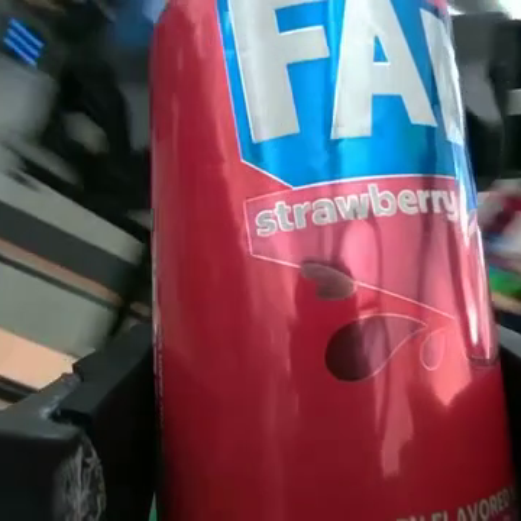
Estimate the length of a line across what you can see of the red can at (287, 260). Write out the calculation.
Physical size ≈ 5.9 cm
Edges: (155, 265), (482, 255)
Size in pixels = √((482 - 155)² + (265 - 255)²) = 327 px
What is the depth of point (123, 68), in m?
0.18
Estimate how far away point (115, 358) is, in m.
0.08
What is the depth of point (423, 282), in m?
0.07
